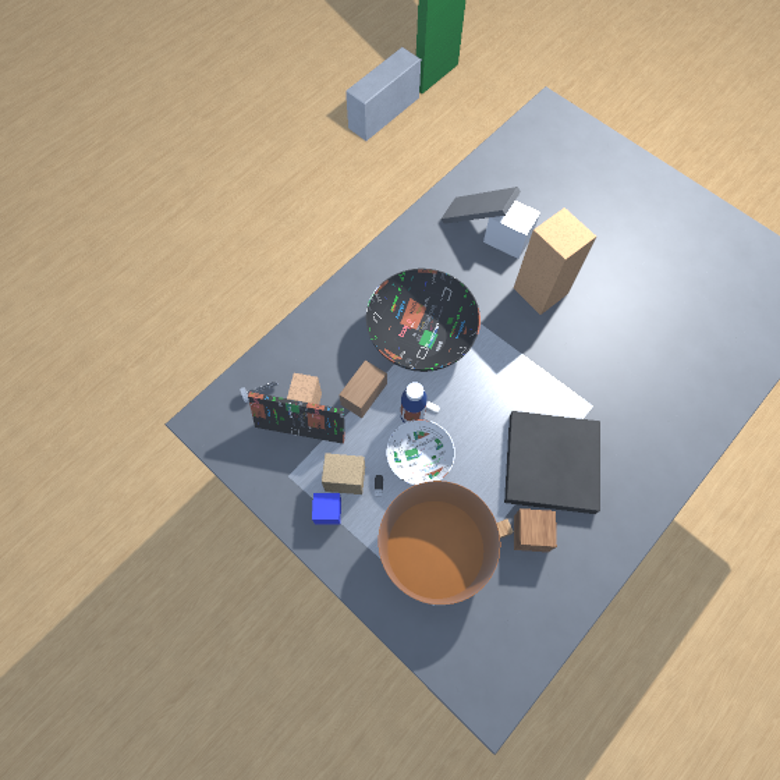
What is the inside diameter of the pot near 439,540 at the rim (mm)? 196 millimeters.
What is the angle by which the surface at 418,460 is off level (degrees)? 0 degrees.
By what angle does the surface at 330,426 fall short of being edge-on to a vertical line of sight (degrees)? 14 degrees.
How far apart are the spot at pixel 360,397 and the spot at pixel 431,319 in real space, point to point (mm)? 238 millimeters.
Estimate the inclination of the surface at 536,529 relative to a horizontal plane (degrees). 0 degrees.
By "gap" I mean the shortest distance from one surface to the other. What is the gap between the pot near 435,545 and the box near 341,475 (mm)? 62 millimeters.
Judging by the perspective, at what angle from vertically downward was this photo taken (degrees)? 22 degrees.
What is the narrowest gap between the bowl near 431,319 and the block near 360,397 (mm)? 22 millimeters.
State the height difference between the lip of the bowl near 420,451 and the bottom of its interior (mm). 45 millimeters.
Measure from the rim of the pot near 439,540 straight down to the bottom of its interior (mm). 85 millimeters.
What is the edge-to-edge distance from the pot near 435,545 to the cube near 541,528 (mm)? 40 millimeters.
